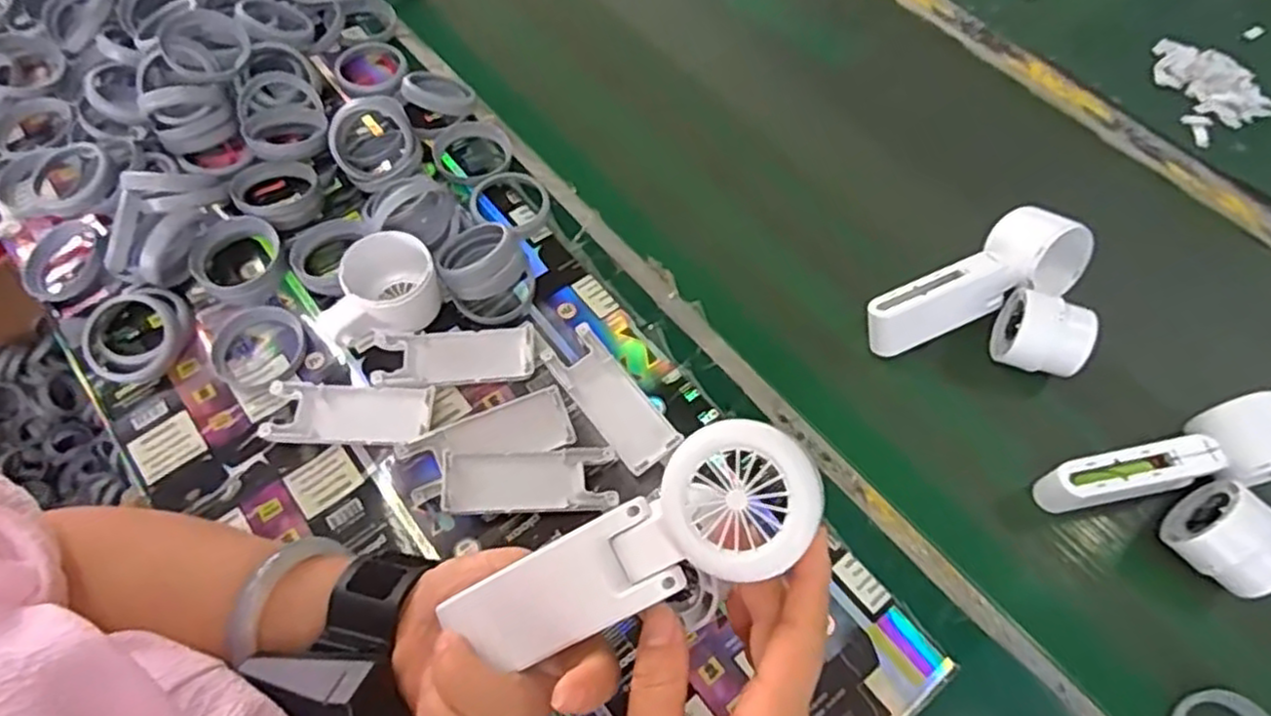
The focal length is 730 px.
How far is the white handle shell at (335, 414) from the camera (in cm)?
46.8
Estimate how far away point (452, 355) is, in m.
0.49
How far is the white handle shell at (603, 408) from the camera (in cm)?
47.7
